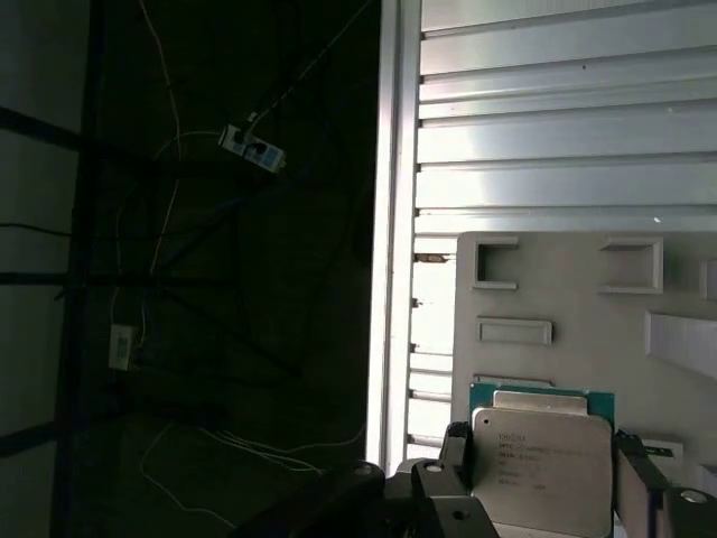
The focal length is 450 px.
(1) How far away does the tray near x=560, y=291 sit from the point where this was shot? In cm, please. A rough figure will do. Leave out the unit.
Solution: 34
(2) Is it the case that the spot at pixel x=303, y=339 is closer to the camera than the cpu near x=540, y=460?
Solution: No.
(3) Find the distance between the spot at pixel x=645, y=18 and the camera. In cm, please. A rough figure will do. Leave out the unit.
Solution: 33
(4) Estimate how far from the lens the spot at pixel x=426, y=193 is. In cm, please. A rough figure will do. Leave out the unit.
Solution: 38
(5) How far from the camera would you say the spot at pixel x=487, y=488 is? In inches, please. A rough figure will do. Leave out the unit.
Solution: 5
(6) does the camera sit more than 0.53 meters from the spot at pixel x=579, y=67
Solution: No.
